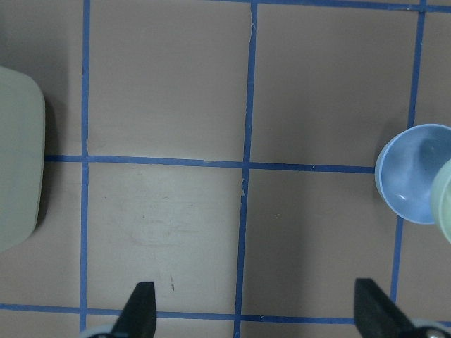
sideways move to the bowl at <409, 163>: 25.6 centimeters to the right
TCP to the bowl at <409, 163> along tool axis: 33.2 centimeters
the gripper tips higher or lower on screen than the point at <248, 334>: higher
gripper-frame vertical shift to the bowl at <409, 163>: 3.0 centimeters up
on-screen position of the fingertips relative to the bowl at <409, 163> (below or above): below
